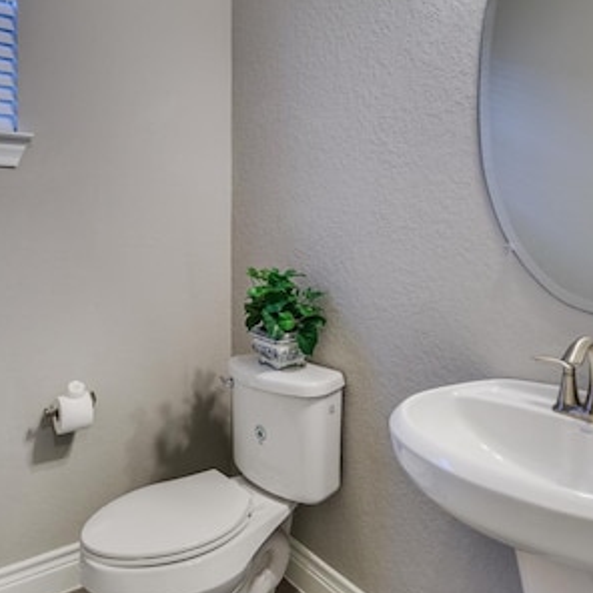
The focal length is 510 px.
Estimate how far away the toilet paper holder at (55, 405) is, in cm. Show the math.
Opposite edges: (44, 409), (95, 404)
Physical span: about 15.8 cm
Apparent span = sqrt((95 - 44)^2 + (409 - 404)^2) = 51 px
Depth = focal length * physical span / apparent span = 510 * 15.8 / 51 = 158.0 cm
